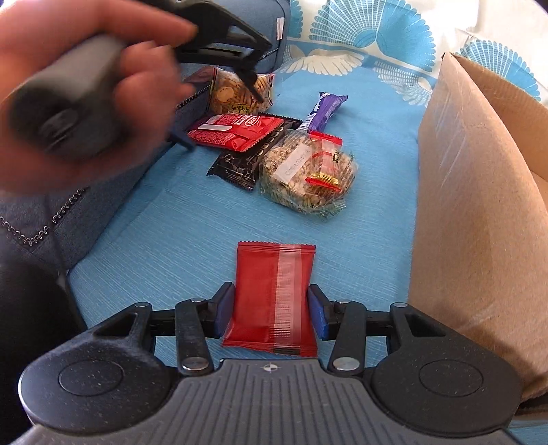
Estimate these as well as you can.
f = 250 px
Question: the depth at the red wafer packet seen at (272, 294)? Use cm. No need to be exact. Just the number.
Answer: 14

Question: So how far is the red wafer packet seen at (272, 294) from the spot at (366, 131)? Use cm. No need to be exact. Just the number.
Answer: 24

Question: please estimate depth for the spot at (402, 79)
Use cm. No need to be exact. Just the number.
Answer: 39

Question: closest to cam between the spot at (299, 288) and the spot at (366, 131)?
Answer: spot at (299, 288)

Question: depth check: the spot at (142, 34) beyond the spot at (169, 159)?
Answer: no

